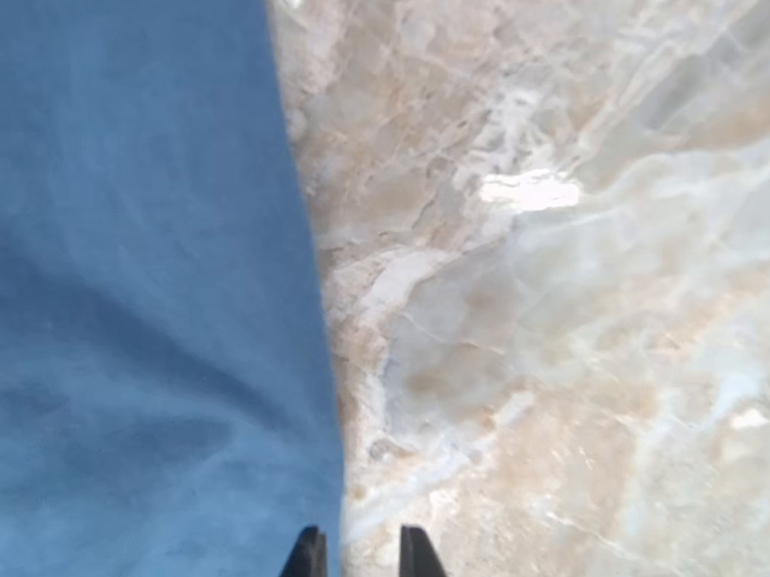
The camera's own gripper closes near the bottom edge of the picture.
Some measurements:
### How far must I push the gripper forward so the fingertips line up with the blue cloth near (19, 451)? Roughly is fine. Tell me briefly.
Around 2 cm forward.

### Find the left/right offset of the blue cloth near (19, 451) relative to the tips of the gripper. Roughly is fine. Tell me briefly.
It comes to 8 cm left.

